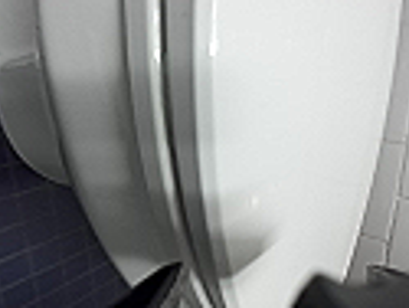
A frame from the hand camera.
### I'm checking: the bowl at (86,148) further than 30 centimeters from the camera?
No.

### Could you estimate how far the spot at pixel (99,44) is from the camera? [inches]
5 inches.

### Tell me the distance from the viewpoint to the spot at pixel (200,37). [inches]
4 inches.

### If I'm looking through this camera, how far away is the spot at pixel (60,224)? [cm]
57 centimeters.

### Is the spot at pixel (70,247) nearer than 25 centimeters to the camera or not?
No.

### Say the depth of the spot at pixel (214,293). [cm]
16 centimeters.

